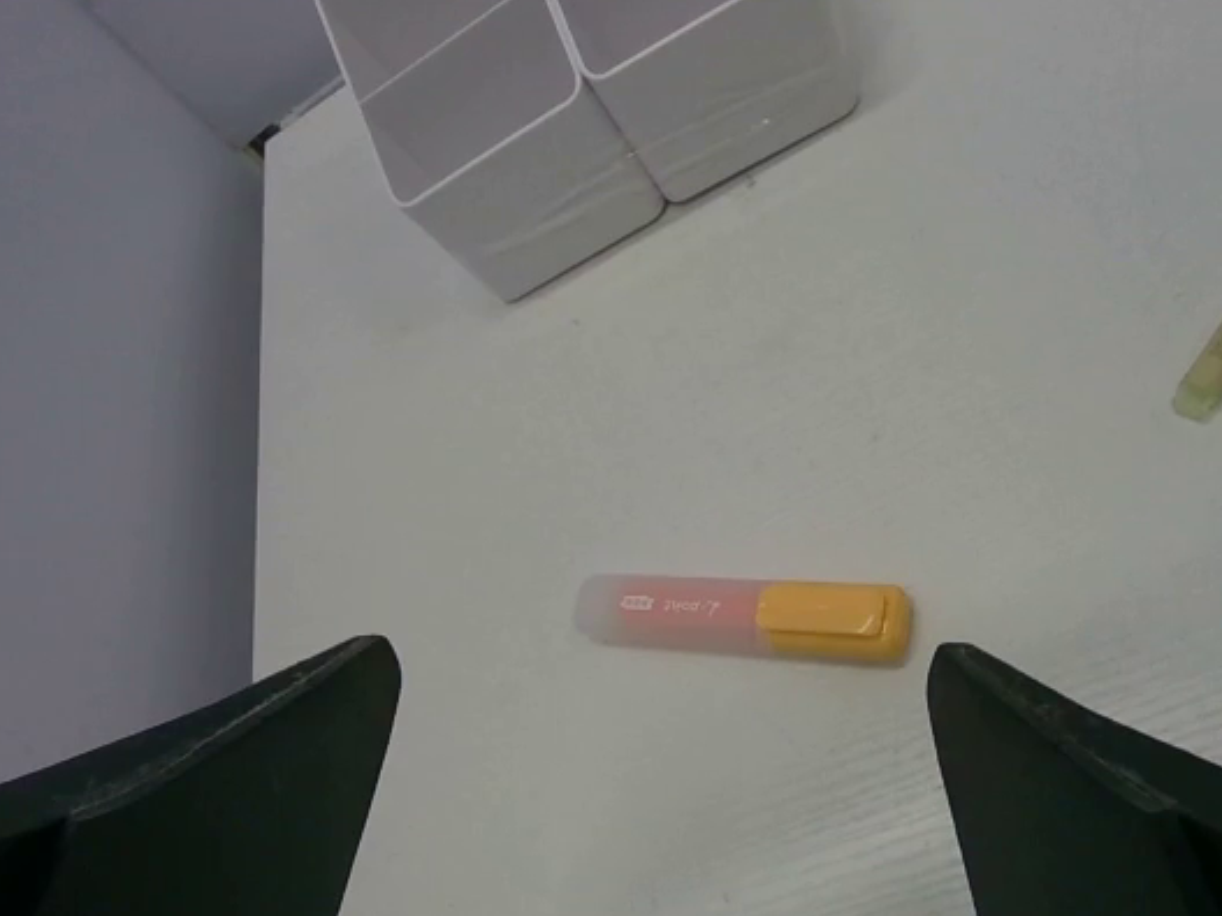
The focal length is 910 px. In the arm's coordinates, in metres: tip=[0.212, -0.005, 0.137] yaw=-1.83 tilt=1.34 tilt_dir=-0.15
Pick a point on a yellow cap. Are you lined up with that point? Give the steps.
Yellow cap: pixel (810, 620)
Spot straight below the gripper: (875, 791)
Gap right in the image ≈ -0.012 m
Gap up in the image ≈ 0.049 m
Image right, in the arm's axes = (cos(yaw), sin(yaw)) = (cos(-1.83), sin(-1.83)) = (-0.256, -0.967)
Image up, in the arm's axes = (-sin(yaw), cos(yaw)) = (0.967, -0.256)
Move = gap right × image right + gap up × image up = -0.012 × (-0.256, -0.967) + 0.049 × (0.967, -0.256) = (0.050, -0.001) m
Target = tip + move = (0.212, -0.005) + (0.050, -0.001) = (0.262, -0.006) m
Distance to move = √(0.050² + (-0.001)²) = 0.050 m
Lined up (within 0.02 m)? 0.050 ≥ 0.02, so no
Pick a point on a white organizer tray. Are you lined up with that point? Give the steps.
White organizer tray: pixel (502, 151)
Spot straight below the gripper: (875, 791)
Gap right in the image ≈ -0.110 m
Gap up in the image ≈ 0.240 m
Image right, in the arm's axes = (cos(yaw), sin(yaw)) = (cos(-1.83), sin(-1.83)) = (-0.256, -0.967)
Image up, in the arm's axes = (-sin(yaw), cos(yaw)) = (0.967, -0.256)
Move = gap right × image right + gap up × image up = -0.110 × (-0.256, -0.967) + 0.240 × (0.967, -0.256) = (0.260, 0.045) m
Target = tip + move = (0.212, -0.005) + (0.260, 0.045) = (0.472, 0.040) m
Distance to move = √(0.260² + 0.045²) = 0.264 m
Lined up (within 0.02 m)? 0.264 ≥ 0.02, so no
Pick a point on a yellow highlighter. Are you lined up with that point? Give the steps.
Yellow highlighter: pixel (650, 611)
Spot straight below the gripper: (875, 791)
Gap right in the image ≈ -0.073 m
Gap up in the image ≈ 0.067 m
Image right, in the arm's axes = (cos(yaw), sin(yaw)) = (cos(-1.83), sin(-1.83)) = (-0.256, -0.967)
Image up, in the arm's axes = (-sin(yaw), cos(yaw)) = (0.967, -0.256)
Move = gap right × image right + gap up × image up = -0.073 × (-0.256, -0.967) + 0.067 × (0.967, -0.256) = (0.083, 0.053) m
Target = tip + move = (0.212, -0.005) + (0.083, 0.053) = (0.295, 0.048) m
Distance to move = √(0.083² + 0.053²) = 0.098 m
Lined up (within 0.02 m)? 0.098 ≥ 0.02, so no
